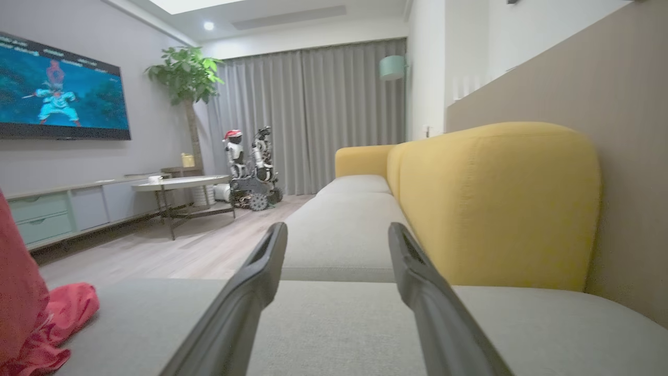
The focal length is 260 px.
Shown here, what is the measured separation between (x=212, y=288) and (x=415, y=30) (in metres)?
3.160

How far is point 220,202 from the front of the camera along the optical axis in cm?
362.6

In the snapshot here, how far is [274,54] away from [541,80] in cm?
371.3

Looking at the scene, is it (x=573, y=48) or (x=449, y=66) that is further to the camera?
(x=449, y=66)

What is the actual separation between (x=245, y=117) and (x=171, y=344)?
400.0 cm

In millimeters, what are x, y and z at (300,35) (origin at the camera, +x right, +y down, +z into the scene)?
(-460, -2370, 3494)

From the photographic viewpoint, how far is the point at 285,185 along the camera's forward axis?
3965mm

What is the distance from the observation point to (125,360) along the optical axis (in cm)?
33.4

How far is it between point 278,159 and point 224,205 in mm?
1054

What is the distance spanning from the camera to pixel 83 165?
2.197 meters

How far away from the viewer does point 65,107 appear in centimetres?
197.6

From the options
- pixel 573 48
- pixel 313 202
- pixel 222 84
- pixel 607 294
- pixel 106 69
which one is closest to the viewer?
pixel 607 294

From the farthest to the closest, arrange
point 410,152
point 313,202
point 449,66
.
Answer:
1. point 449,66
2. point 313,202
3. point 410,152

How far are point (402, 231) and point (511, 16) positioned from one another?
6.131 feet

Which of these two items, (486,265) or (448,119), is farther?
(448,119)

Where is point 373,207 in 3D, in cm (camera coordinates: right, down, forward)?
(19.0, -0.9, 124.3)

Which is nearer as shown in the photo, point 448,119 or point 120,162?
point 448,119

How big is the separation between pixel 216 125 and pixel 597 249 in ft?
14.398

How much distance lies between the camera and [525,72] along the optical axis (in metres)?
0.825

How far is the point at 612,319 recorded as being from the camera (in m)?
0.372

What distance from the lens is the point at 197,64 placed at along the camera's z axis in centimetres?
307.0

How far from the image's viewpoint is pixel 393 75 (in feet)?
9.990

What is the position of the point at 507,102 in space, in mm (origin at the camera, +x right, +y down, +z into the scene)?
(649, -400, 954)
